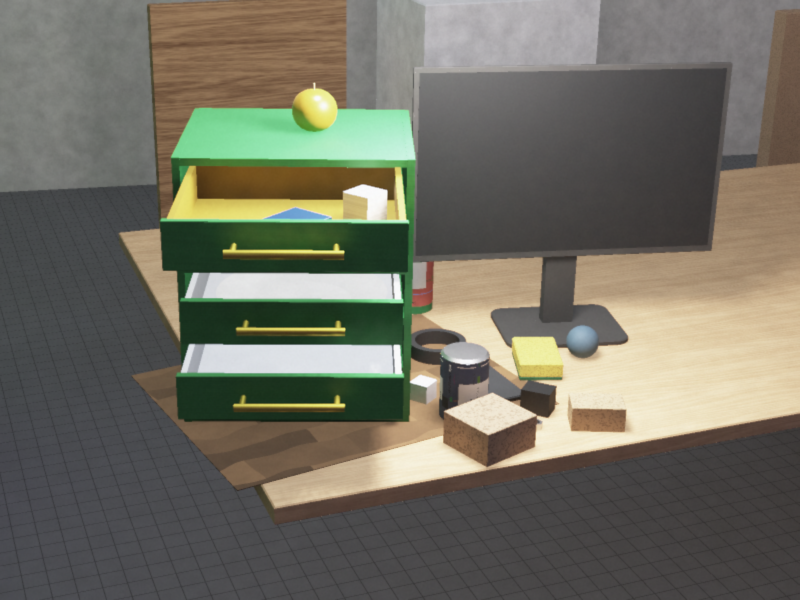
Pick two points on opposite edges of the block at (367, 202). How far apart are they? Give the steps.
True size: about 5.9 cm
Opposite edges: (343, 202), (386, 202)
Size in the image = 386 - 343 = 43 px
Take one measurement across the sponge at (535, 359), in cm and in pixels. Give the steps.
True size: about 7.8 cm
Opposite edges: (513, 359), (561, 359)
Size in the image = 561 - 513 = 48 px
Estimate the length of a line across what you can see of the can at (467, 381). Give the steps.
True size: about 7.2 cm
Opposite edges: (440, 380), (488, 382)
Size in the image = sqrt((488 - 440)^2 + (382 - 380)^2) = 48 px
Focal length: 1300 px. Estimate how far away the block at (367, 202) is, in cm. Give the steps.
Distance from the camera = focal length * true size / size in the image = 1300 * 5.9 / 43 = 178.4 cm
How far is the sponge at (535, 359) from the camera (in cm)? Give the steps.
Distance from the camera = focal length * true size / size in the image = 1300 * 7.8 / 48 = 211.2 cm
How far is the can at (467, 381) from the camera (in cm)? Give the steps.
Distance from the camera = focal length * true size / size in the image = 1300 * 7.2 / 48 = 195.0 cm
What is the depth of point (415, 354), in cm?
218.8
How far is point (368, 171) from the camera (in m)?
1.89
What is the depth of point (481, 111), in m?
2.16
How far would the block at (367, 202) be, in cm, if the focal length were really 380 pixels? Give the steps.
Distance from the camera = focal length * true size / size in the image = 380 * 5.9 / 43 = 52.1 cm
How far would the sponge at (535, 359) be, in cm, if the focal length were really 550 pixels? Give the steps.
Distance from the camera = focal length * true size / size in the image = 550 * 7.8 / 48 = 89.4 cm
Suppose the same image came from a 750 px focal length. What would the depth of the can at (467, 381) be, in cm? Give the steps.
Distance from the camera = focal length * true size / size in the image = 750 * 7.2 / 48 = 112.5 cm
